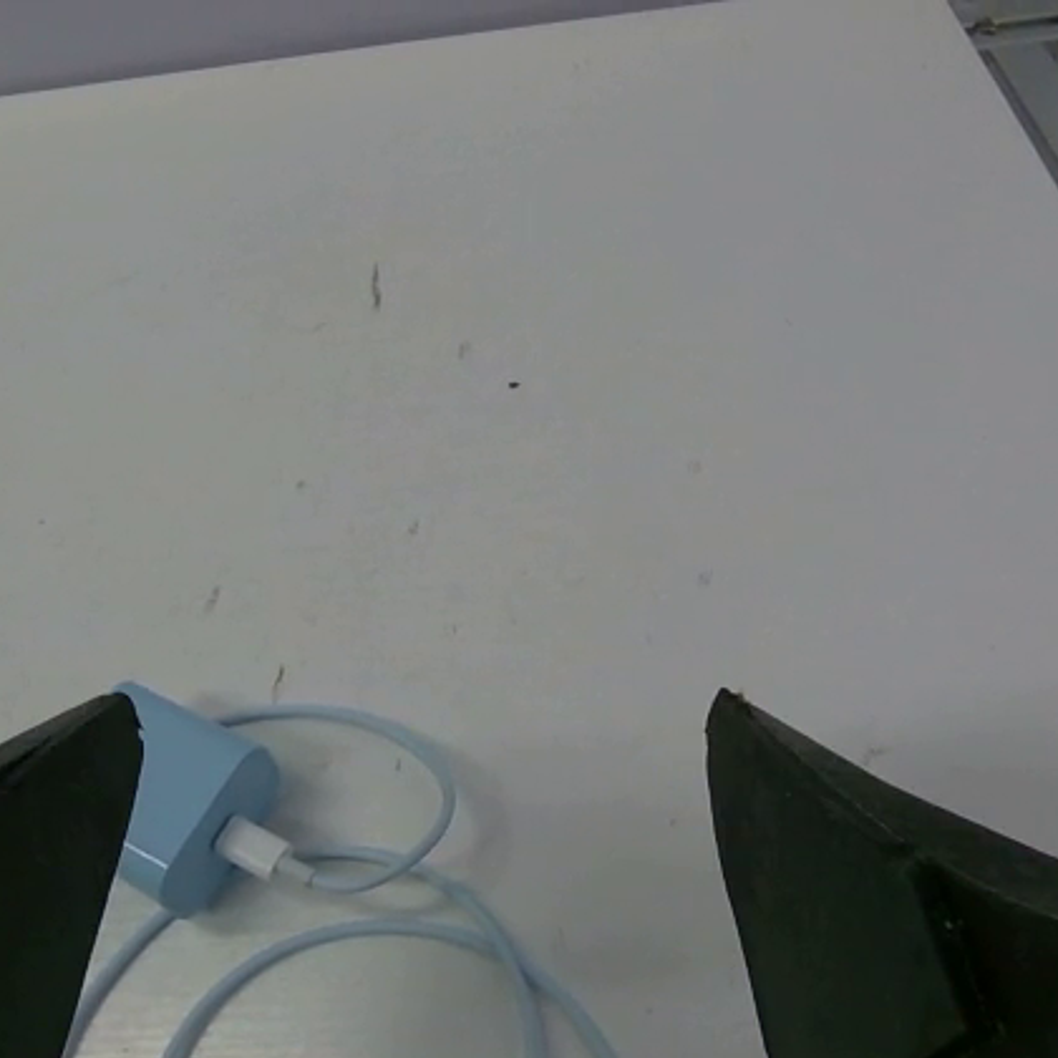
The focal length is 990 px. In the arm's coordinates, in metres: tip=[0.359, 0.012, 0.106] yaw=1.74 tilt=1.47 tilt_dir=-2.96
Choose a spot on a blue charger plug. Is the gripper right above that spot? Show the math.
Blue charger plug: pixel (205, 774)
Where the gripper would land: (486, 913)
Offset right in the image ~ -0.061 m
Offset up in the image ~ 0.025 m
Image right, in the arm's axes = (cos(yaw), sin(yaw)) = (cos(1.74), sin(1.74)) = (-0.168, 0.986)
Image up, in the arm's axes = (-sin(yaw), cos(yaw)) = (-0.986, -0.168)
Move = offset right * image right + offset up * image up = -0.061 * (-0.168, 0.986) + 0.025 * (-0.986, -0.168) = (-0.014, -0.064) m
New position = tip + move = (0.359, 0.012) + (-0.014, -0.064) = (0.345, -0.052) m
Distance to move = sqrt((-0.014)**2 + (-0.064)**2) = 0.066 m
Lined up (within 0.02 m)? 0.066 >= 0.02, so no
